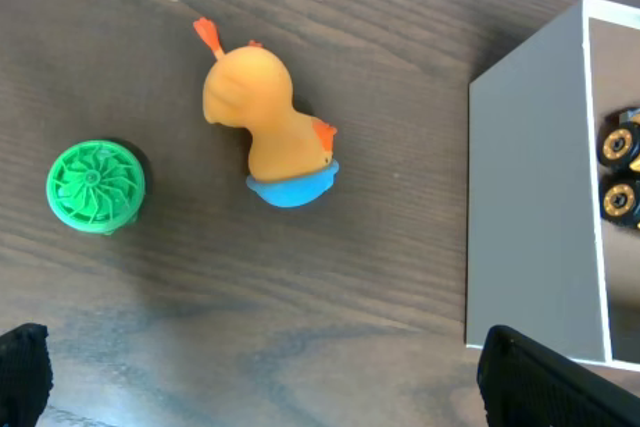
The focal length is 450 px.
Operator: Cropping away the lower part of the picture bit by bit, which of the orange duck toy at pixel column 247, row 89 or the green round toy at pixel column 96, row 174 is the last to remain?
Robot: the orange duck toy
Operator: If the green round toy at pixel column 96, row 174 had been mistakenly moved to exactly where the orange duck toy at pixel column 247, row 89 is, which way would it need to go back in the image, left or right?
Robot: left
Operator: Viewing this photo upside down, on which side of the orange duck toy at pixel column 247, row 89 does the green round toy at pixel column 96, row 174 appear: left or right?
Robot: right
